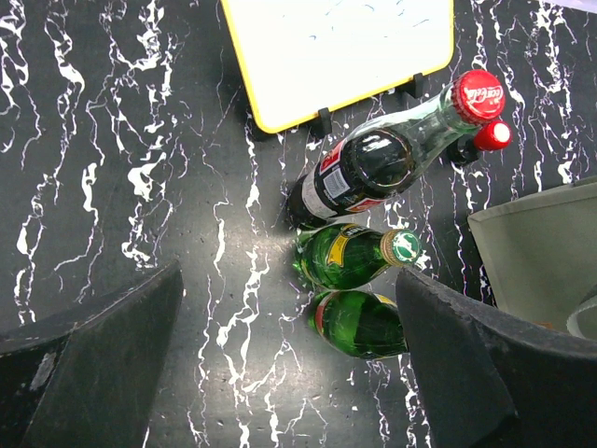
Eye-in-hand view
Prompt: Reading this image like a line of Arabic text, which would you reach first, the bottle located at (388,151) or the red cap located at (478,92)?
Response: The red cap

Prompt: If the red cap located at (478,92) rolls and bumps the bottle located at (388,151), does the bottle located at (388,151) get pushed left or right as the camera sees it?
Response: Left

